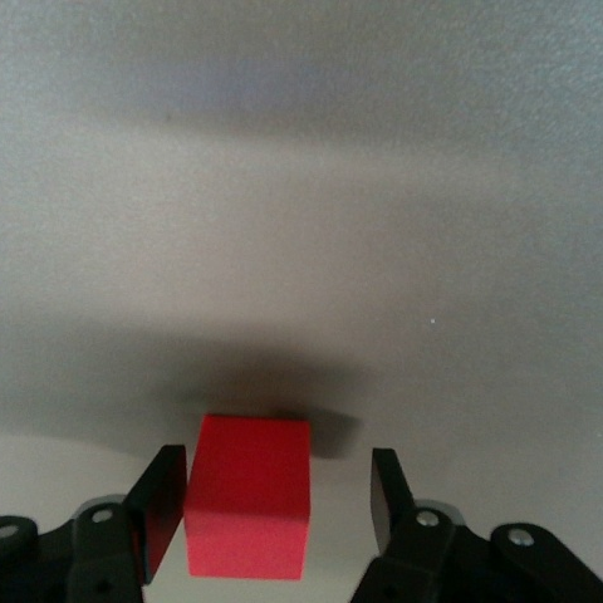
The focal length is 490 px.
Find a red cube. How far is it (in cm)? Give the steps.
Location: (246, 505)
Endpoints: (243, 578), (252, 419)
Size in the image = sqrt((252 - 243)^2 + (578 - 419)^2) = 159 px
True size ≈ 4.4 cm
Distance from the camera = focal length * true size / size in the image = 490 * 4.4 / 159 = 13.6 cm
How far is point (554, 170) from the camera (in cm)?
10.8
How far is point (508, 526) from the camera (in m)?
0.109
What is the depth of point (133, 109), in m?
0.102
